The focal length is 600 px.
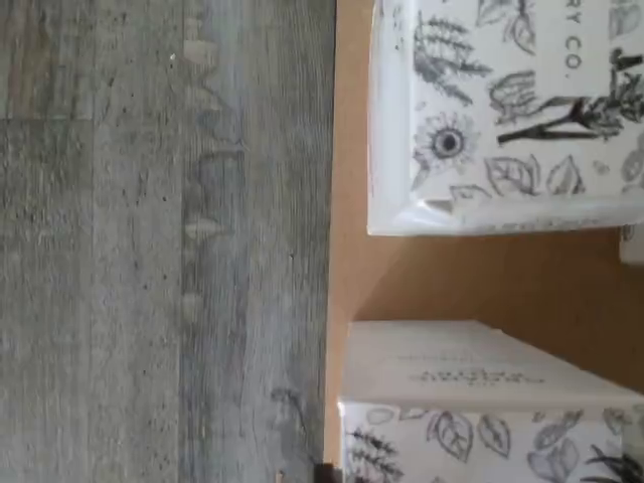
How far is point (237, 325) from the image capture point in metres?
0.38

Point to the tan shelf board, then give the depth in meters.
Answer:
[452, 281], 0.308 meters

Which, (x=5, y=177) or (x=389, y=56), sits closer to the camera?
(x=389, y=56)

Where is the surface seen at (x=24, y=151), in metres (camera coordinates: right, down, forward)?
(-0.189, -0.062, 0.377)

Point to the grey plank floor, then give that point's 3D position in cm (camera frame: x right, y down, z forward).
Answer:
[150, 252], at (-11.2, 0.0, 37.8)

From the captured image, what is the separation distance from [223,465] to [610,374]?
229 millimetres

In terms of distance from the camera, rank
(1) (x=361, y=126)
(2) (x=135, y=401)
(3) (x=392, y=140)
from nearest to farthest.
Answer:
(3) (x=392, y=140)
(1) (x=361, y=126)
(2) (x=135, y=401)

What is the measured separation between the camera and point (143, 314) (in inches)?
14.85

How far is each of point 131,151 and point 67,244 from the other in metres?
0.07

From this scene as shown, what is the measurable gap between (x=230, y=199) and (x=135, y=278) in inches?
3.01

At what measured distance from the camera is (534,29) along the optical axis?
0.404ft

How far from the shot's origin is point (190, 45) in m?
0.38

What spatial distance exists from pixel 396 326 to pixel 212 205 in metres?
0.15

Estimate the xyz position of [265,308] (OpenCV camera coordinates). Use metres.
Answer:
(-0.041, 0.035, 0.379)

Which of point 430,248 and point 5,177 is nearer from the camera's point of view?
point 430,248

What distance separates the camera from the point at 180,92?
37.9cm

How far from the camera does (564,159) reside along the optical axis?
0.398 feet

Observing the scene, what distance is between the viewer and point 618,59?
121 mm

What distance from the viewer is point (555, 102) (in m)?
0.12
